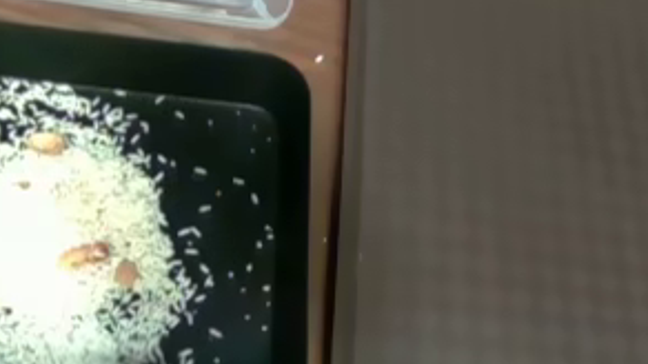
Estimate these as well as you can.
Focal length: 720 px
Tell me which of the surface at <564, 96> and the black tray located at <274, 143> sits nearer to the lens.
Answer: black tray located at <274, 143>
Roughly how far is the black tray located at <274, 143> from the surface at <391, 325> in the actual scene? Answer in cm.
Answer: 11.7
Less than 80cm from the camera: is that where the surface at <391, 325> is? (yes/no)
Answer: yes
